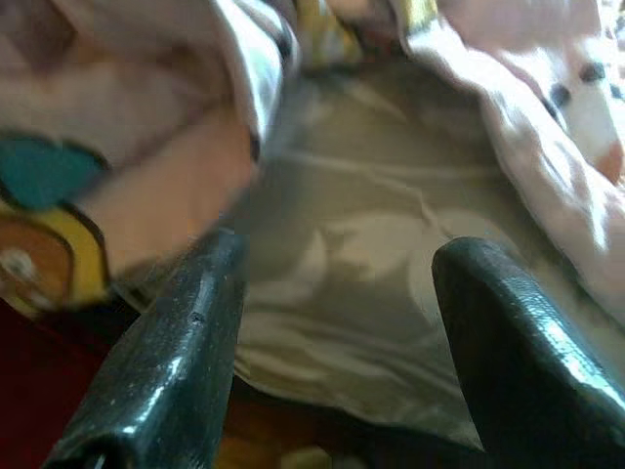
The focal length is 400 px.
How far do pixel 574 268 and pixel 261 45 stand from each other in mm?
162

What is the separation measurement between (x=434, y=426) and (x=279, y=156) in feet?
0.751

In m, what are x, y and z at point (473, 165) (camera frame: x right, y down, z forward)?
(0.074, -0.033, 0.181)

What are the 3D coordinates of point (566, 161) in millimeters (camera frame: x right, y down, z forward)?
(114, -33, 174)

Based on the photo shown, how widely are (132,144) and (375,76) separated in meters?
0.116

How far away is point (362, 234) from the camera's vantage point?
0.651 ft

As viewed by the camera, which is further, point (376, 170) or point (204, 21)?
point (376, 170)

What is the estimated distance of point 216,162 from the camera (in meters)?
0.151

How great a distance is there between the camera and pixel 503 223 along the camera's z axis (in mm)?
183

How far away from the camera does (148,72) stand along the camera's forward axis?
0.470 feet

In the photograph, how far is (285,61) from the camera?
0.545 feet

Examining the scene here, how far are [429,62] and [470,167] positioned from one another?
5.3cm

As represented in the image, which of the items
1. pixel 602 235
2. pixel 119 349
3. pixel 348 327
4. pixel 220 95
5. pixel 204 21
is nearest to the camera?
pixel 119 349

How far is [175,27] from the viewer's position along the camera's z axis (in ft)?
0.396

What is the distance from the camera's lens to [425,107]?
0.184 meters

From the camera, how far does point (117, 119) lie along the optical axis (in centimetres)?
15.8

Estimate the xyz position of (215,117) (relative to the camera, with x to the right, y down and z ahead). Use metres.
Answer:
(-0.036, -0.042, 0.141)

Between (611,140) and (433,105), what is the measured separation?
8.8 centimetres

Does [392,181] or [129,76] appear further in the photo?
[392,181]

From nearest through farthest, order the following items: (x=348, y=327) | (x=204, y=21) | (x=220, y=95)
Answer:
(x=204, y=21) → (x=220, y=95) → (x=348, y=327)

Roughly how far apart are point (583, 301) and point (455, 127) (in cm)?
9.9

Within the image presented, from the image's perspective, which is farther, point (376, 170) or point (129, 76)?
point (376, 170)

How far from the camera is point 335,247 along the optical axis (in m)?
0.201
